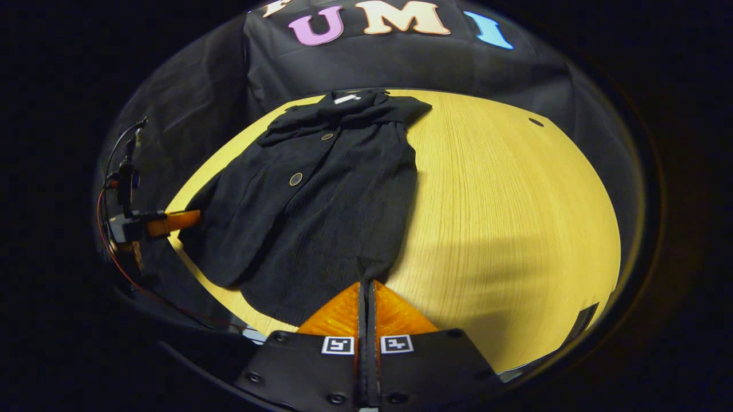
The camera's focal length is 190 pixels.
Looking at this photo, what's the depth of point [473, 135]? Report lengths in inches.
11 in
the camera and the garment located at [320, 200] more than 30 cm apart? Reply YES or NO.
NO
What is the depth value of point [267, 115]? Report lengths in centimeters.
56 cm
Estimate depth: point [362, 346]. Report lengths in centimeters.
7 cm
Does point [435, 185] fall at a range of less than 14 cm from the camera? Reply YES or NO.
NO
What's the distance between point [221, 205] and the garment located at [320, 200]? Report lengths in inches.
7 in
